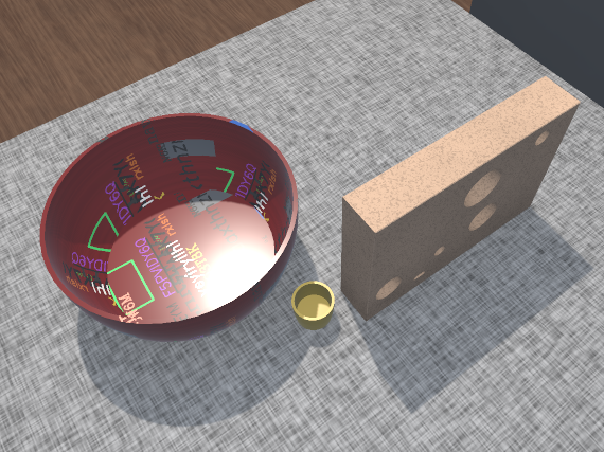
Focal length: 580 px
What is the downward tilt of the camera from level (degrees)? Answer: 57 deg
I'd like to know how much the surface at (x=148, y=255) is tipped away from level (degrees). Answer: 0 deg
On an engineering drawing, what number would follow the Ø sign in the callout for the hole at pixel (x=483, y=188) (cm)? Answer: 3.3 cm
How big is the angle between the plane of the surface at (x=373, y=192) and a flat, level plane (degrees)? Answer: 0 deg
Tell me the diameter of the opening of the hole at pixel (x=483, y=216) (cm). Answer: 2.8 cm
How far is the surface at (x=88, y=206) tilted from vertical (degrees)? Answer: 15 deg
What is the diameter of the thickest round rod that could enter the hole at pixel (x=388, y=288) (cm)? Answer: 2.3 cm
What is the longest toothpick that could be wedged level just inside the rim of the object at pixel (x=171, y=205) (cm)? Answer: 16.5 cm
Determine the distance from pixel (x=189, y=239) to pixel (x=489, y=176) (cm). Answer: 23.4 cm
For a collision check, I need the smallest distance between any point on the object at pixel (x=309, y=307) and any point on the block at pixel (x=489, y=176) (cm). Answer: 1.2 cm
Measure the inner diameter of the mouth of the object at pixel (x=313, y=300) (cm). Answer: 2.6 cm
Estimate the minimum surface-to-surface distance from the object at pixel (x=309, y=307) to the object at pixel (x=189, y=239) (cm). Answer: 1.3 cm
